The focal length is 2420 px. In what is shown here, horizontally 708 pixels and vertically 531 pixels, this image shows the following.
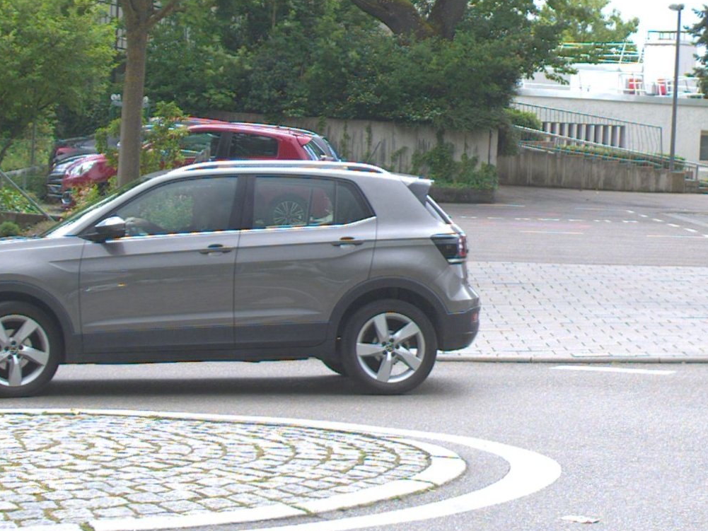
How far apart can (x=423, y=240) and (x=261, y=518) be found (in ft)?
20.6

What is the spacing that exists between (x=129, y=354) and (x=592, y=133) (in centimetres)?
5445

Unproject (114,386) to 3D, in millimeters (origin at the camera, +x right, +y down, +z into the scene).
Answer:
(-1698, 850, 17187)

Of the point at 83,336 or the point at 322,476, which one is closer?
the point at 322,476

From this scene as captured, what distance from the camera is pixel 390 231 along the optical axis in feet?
54.0

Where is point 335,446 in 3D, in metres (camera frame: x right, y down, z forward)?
(-0.10, 0.95, 12.74)

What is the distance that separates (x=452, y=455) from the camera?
496 inches

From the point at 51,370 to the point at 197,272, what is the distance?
1.16 metres

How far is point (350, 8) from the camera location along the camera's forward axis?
176ft

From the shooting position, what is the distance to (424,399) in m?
16.2

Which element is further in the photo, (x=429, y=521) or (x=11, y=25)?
(x=11, y=25)

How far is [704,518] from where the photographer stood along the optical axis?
10.6 meters

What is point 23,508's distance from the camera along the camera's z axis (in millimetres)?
10422

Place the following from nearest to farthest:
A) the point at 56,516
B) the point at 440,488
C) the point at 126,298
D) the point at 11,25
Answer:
the point at 56,516, the point at 440,488, the point at 126,298, the point at 11,25

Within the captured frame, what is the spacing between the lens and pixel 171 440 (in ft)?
42.3

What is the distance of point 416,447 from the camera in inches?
512

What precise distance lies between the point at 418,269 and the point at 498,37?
117 feet

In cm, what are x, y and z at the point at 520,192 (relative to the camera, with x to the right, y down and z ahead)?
(341, -149, 4959)

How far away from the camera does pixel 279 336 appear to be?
1630 centimetres

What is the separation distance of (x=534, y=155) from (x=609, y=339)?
35.2 meters

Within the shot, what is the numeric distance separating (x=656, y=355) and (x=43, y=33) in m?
21.3

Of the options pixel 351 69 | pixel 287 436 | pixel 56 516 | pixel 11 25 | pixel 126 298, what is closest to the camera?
pixel 56 516

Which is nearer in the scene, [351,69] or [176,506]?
[176,506]
